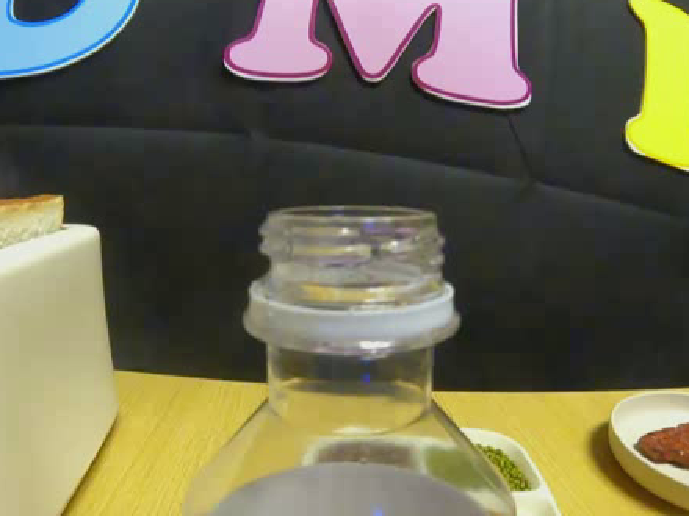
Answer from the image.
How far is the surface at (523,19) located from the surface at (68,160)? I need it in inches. around 21.8 inches
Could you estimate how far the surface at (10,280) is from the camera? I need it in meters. around 0.196 meters
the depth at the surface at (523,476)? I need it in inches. around 11.1 inches
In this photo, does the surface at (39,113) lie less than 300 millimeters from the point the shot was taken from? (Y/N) N
